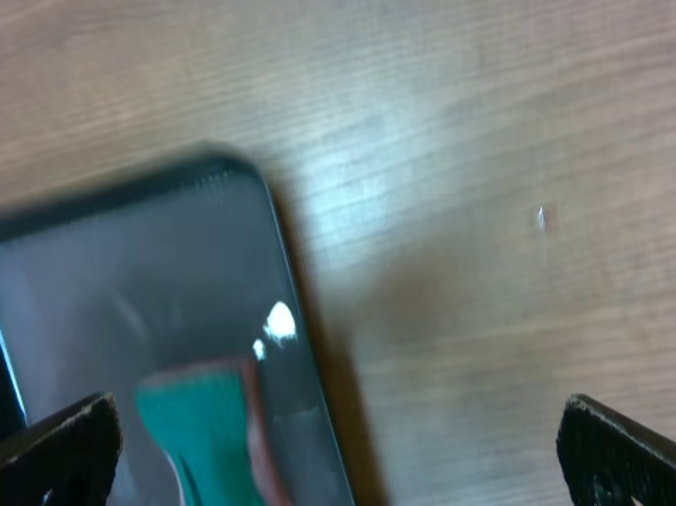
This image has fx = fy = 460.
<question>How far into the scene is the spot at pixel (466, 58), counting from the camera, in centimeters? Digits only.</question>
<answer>22.6</answer>
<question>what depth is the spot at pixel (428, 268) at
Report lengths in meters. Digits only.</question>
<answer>0.234</answer>
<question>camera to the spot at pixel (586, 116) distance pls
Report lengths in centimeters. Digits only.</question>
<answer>22.2</answer>
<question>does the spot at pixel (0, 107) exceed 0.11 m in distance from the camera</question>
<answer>Yes.</answer>
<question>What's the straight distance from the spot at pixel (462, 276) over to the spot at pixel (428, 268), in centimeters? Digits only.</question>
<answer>1.8</answer>
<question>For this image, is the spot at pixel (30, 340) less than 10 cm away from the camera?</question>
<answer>No.</answer>
